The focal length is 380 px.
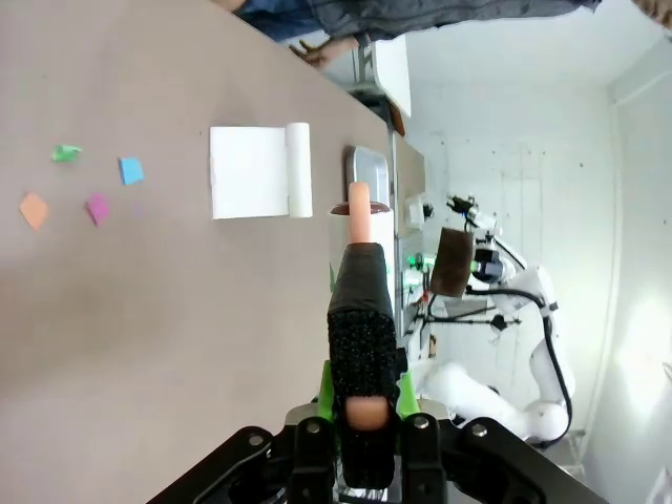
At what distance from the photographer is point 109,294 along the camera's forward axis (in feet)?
0.896

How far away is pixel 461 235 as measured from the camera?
0.866m

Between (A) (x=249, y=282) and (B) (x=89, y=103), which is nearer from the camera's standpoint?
(B) (x=89, y=103)

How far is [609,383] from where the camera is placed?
3001 mm

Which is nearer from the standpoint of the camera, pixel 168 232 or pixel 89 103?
pixel 89 103

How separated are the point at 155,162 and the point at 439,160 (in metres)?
3.771

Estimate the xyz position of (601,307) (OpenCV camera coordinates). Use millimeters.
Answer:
(2732, 509, 3264)

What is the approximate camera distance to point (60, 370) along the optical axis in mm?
223

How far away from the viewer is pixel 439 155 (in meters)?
3.762

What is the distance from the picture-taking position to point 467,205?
2.226 meters

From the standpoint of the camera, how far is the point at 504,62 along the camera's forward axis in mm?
3158

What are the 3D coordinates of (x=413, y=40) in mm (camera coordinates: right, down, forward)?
(695, -1987, 3048)

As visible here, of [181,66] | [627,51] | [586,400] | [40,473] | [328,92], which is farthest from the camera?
[586,400]

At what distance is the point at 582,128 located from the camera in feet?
10.592

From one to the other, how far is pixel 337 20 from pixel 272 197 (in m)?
0.428

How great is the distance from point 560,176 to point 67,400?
4105 mm

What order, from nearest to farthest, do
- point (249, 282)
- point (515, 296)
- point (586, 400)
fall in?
point (249, 282) → point (515, 296) → point (586, 400)

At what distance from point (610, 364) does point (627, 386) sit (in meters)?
0.517

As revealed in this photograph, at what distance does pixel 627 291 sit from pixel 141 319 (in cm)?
397.7

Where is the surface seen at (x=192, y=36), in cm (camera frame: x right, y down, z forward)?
(-15.7, -24.1, 34.5)

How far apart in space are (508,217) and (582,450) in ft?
8.919

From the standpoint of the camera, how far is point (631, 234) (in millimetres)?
2898

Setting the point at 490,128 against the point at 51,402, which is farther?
the point at 490,128
